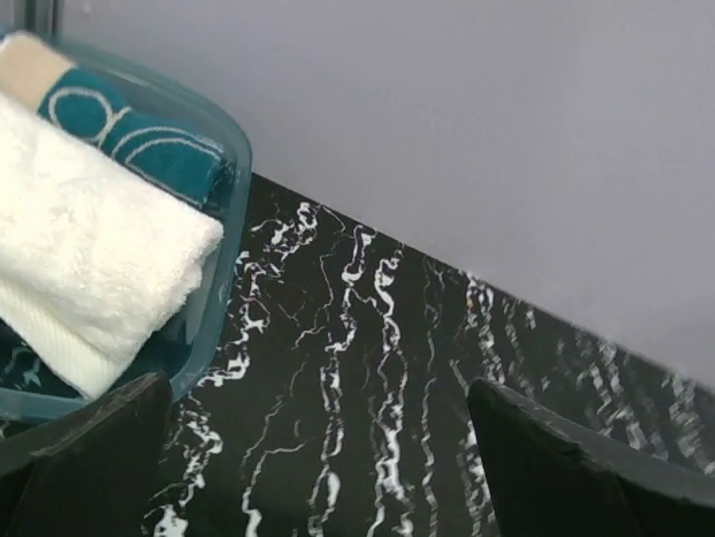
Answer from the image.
(1) Robot, how far forward along the approach axis is the white towel at (19, 221) from your fingertips in mm? Digits only.
Solution: 166
(2) how much to nudge the hand left or right for the white towel at (19, 221)
[mm]
Solution: 183 to the left
